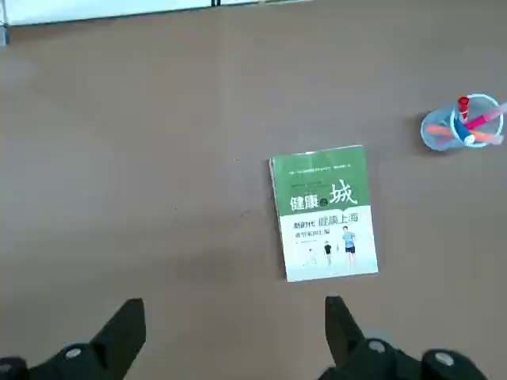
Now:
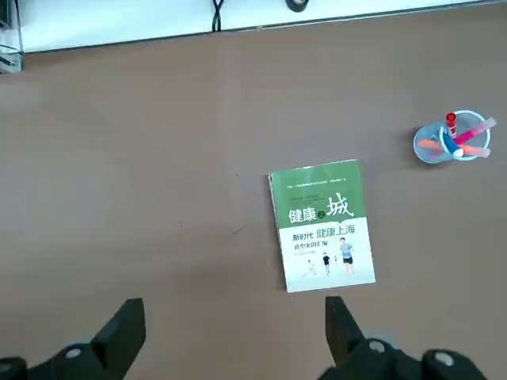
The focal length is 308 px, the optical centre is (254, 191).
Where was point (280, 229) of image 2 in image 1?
[281, 217]
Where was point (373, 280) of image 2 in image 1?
[375, 270]
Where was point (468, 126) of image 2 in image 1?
[481, 111]
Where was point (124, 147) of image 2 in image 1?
[118, 129]
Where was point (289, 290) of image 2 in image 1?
[289, 280]
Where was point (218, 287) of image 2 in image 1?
[215, 276]
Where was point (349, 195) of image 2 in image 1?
[353, 182]
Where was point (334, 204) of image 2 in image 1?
[337, 191]
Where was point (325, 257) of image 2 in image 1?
[327, 246]
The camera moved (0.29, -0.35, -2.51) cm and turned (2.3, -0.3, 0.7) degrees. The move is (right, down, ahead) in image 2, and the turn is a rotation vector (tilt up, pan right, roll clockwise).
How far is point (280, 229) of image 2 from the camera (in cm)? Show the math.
Same point in image 1: (281, 217)
Lens distortion: small
Without the rotation = (281, 217) rotated by (-2.3, 0.3, -0.7) degrees = (283, 229)
Parallax in x = 283 − 280 = 3 px, too small to triangulate
Estimated depth ≈ 60.1 cm
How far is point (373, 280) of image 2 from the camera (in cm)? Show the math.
Same point in image 1: (375, 270)
Lens distortion: small
Without the rotation = (375, 270) rotated by (-2.3, 0.3, -0.7) degrees = (379, 282)
Parallax in x = 379 − 373 = 6 px, too small to triangulate
Estimated depth ≈ 59.9 cm
